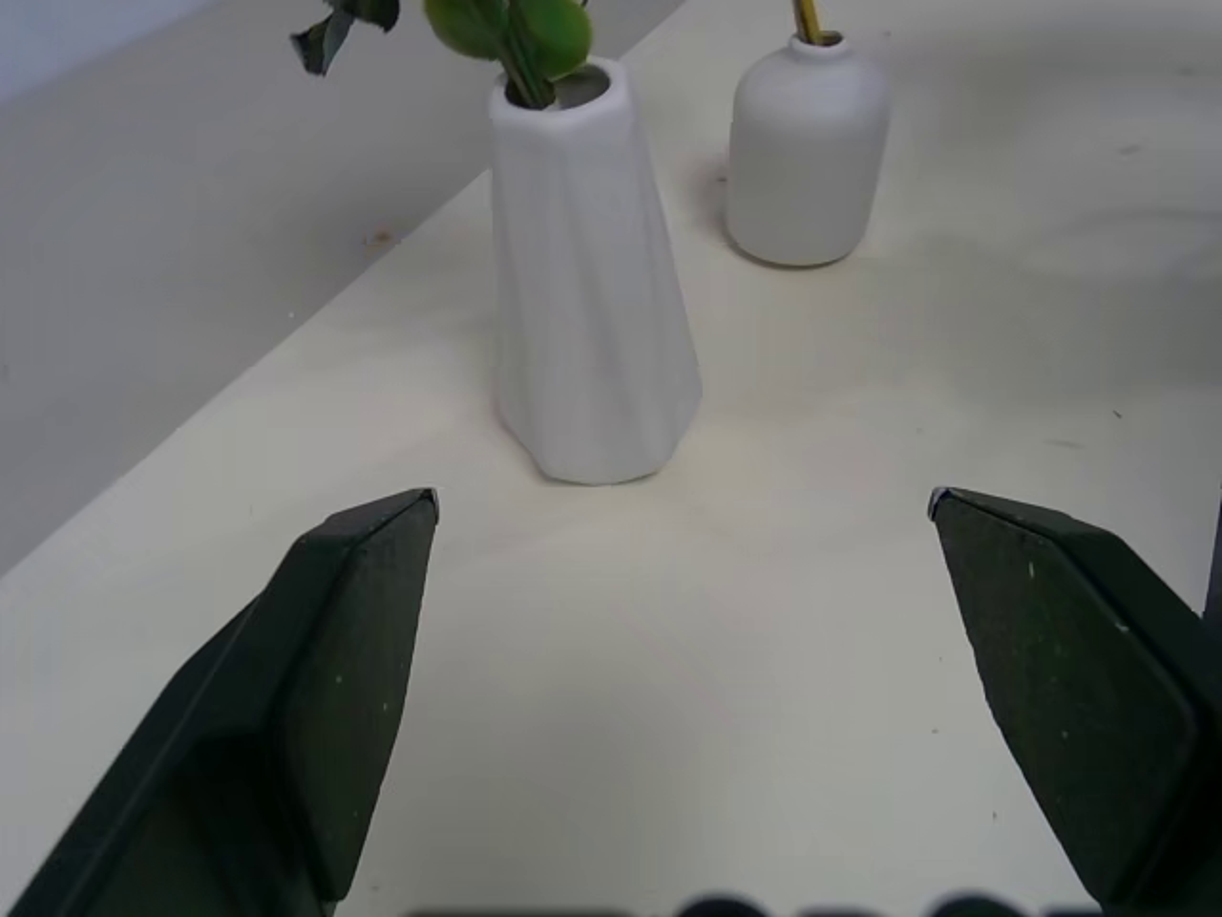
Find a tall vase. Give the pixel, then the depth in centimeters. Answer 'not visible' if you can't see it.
column 589, row 287, 22.3 centimeters
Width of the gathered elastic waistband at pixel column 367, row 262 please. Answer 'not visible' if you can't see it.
not visible
